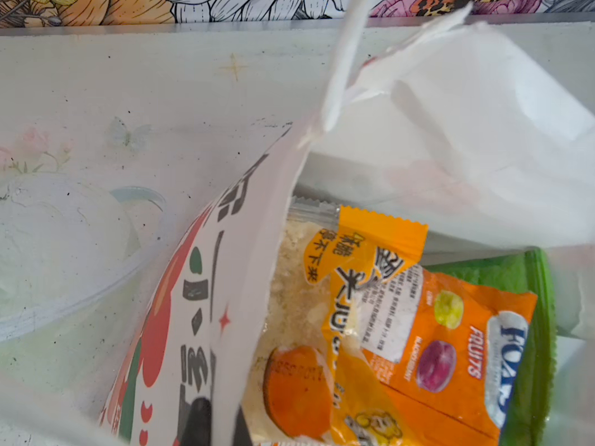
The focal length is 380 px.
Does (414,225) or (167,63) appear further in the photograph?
(167,63)

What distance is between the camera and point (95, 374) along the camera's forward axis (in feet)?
0.98

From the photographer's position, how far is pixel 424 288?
0.17 metres

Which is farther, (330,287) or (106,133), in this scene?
(106,133)

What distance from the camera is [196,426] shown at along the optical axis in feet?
0.26

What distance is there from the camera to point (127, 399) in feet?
0.46

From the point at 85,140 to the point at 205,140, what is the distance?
0.12 meters

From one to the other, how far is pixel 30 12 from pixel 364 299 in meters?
0.47

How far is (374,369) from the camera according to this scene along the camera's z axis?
0.16 metres

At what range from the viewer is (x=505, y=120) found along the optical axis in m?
0.13

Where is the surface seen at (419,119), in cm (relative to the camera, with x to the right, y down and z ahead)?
(3.9, -3.3, 13.8)

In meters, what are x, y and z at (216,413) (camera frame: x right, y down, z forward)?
(-0.019, 0.040, 0.083)

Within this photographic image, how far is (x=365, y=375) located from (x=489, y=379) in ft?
0.15

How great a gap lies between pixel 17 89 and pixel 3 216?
133 mm

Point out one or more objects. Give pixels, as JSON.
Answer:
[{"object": "clear round plastic dish", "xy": [24, 260]}]

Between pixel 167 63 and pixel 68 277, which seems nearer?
pixel 68 277

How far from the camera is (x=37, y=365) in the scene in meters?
0.29

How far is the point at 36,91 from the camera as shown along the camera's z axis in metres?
0.35
